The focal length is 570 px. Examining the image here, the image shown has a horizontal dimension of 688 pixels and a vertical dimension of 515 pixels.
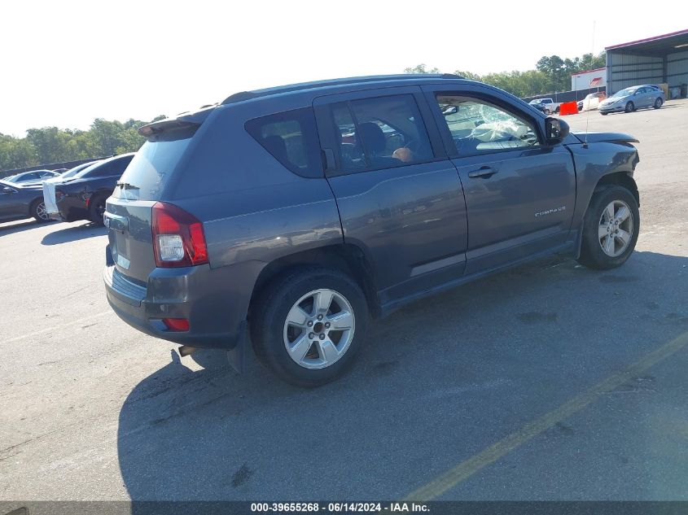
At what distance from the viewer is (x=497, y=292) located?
5.29 metres

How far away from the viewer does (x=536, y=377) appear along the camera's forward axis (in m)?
3.66

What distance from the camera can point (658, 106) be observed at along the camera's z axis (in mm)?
34406

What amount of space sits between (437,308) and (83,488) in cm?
313

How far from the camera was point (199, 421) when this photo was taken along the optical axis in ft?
11.9

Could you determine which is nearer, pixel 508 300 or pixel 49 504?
pixel 49 504

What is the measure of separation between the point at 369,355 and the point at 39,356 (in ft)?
9.75

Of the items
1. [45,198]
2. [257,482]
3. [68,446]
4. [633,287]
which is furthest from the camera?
[45,198]

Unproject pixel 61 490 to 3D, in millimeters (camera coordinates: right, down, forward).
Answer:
(-1517, 1255, 3045)

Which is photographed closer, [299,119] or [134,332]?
[299,119]

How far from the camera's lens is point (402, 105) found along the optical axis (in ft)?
14.1

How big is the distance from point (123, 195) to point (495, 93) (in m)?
3.11

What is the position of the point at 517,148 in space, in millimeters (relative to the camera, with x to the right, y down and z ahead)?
(1456, -916, 4762)

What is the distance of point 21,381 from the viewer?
452 cm

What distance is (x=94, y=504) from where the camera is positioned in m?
2.90

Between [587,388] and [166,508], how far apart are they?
2.50 meters

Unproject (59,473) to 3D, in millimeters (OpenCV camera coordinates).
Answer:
(-1610, 1224, 3205)

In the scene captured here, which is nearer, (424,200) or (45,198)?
(424,200)

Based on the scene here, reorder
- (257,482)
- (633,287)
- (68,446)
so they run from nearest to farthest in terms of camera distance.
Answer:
1. (257,482)
2. (68,446)
3. (633,287)

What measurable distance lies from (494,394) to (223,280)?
1.81 meters

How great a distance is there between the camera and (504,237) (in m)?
4.64

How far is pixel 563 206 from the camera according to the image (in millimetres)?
4977

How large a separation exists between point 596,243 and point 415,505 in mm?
3623
